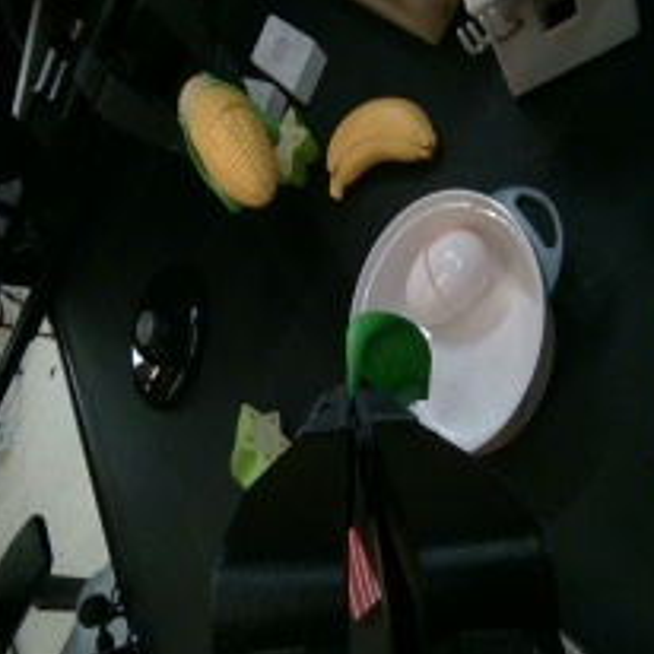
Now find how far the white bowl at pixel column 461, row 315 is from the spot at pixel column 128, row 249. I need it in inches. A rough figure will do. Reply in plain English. The white bowl at pixel column 461, row 315 lies at a distance from the spot at pixel column 128, row 249 of about 18 in.
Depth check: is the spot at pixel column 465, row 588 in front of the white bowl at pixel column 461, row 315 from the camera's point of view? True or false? true
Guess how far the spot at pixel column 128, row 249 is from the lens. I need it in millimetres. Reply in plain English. The depth of the spot at pixel column 128, row 249 is 616 mm.
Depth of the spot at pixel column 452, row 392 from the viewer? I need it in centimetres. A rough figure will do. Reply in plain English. In this image, the depth of the spot at pixel column 452, row 392 is roughly 32 cm.
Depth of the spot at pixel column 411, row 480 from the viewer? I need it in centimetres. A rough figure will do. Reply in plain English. Relative to the camera, the spot at pixel column 411, row 480 sits at a depth of 9 cm.
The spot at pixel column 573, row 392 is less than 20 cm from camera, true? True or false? false
